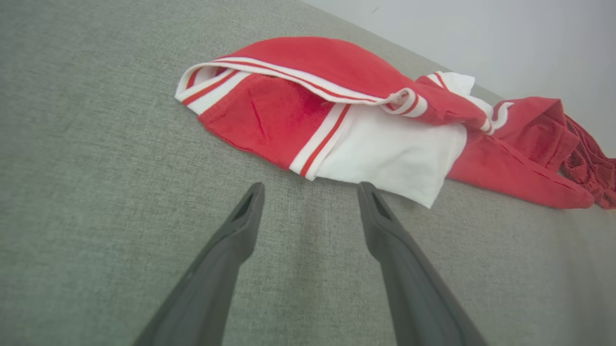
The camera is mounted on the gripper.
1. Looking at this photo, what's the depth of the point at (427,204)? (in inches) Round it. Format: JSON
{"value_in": 6}
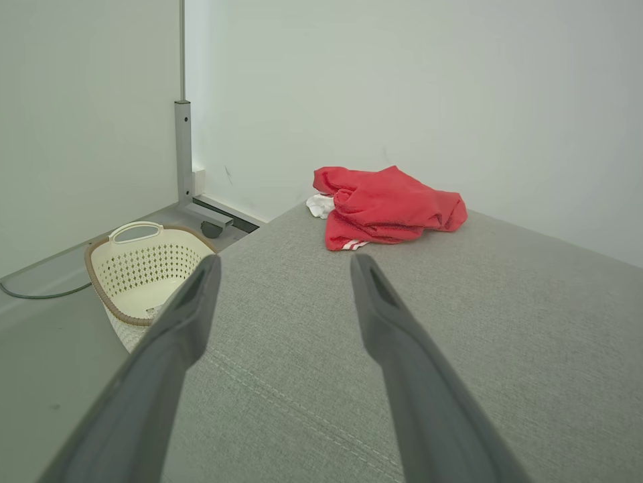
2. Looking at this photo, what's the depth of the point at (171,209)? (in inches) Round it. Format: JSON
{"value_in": 37}
